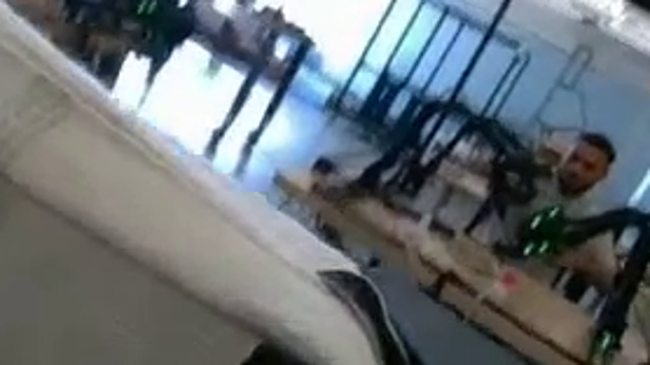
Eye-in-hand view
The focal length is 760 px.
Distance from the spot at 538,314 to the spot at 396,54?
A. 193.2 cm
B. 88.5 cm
A
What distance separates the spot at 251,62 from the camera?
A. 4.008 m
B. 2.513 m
A
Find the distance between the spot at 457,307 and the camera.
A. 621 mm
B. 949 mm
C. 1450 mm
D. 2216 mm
D
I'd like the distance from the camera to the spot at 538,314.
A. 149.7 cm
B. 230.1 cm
B
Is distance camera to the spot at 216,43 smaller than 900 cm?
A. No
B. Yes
B
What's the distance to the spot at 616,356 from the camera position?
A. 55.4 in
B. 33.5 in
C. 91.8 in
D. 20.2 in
C
